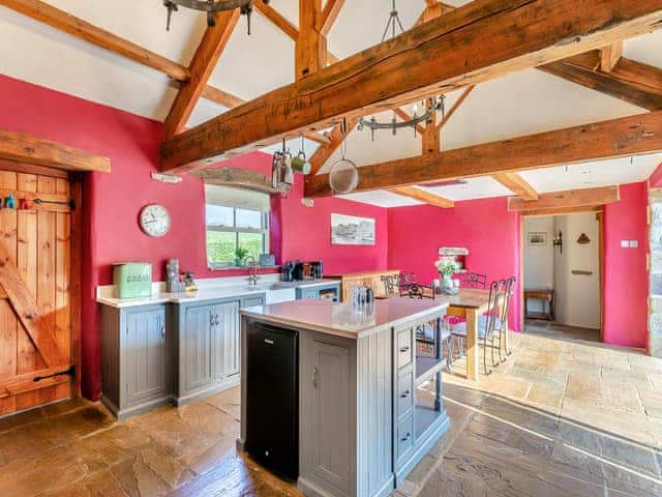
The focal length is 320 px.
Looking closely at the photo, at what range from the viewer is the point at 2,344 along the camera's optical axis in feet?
8.76

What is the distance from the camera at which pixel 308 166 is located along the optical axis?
2520mm

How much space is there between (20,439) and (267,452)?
1.87 metres

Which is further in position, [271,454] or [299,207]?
[299,207]

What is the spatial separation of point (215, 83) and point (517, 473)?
3932mm

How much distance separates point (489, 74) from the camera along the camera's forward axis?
1.54 meters

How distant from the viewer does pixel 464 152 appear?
3418 mm

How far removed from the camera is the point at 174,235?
3.41 meters

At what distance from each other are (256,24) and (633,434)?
4452mm

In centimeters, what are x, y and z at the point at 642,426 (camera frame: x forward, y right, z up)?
(255, 245, -139)

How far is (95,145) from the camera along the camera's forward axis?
2887 mm

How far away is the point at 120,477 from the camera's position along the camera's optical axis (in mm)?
1945

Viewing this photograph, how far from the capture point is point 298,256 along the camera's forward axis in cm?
489

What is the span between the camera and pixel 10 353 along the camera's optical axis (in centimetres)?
271

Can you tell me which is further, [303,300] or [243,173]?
[243,173]

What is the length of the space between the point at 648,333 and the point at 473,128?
3.83 m

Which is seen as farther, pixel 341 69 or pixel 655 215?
pixel 655 215

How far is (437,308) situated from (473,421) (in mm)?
1080

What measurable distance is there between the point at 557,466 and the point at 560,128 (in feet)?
9.09

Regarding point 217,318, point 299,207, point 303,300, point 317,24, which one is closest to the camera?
point 317,24

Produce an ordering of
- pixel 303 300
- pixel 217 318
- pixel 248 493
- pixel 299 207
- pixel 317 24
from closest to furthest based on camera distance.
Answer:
pixel 248 493, pixel 317 24, pixel 303 300, pixel 217 318, pixel 299 207

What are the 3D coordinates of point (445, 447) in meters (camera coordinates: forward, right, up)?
(2.26, 0.80, -1.39)

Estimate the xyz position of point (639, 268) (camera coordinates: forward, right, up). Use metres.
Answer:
(4.68, 4.45, -0.29)
